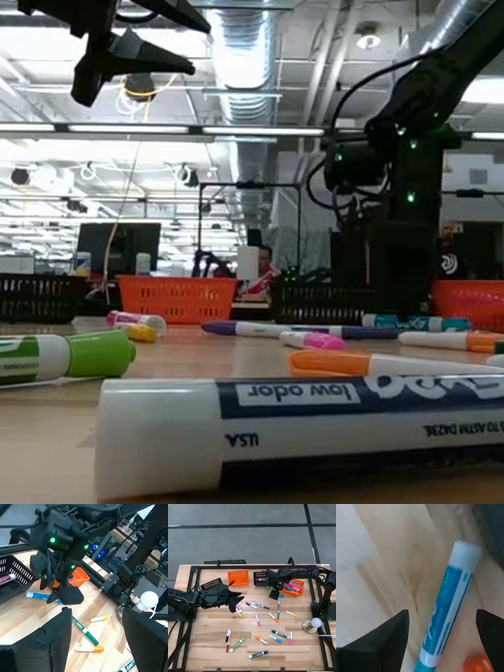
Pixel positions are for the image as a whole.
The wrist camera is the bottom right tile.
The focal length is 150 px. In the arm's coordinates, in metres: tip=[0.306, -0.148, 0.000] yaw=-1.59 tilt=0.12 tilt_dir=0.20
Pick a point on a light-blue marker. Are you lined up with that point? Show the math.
Light-blue marker: at (447, 604)
Where the gripper would land: (442, 613)
Offset right in the image ≈ 0.003 m
Offset up in the image ≈ 0.009 m
Image right, in the arm's axes = (cos(yaw), sin(yaw)) = (cos(-1.59), sin(-1.59)) = (-0.019, -1.000)
Image up, in the arm's axes = (-sin(yaw), cos(yaw)) = (1.000, -0.019)
Move = offset right · image right + offset up · image up = 0.003 · (-0.019, -1.000) + 0.009 · (1.000, -0.019) = (0.009, -0.003) m
Goal = tip + move = (0.306, -0.148) + (0.009, -0.003) = (0.315, -0.151) m
Length of the move = √(0.009² + (-0.003)²) = 0.009 m
Lined up (within 0.02 m)? 0.009 < 0.02, so yes
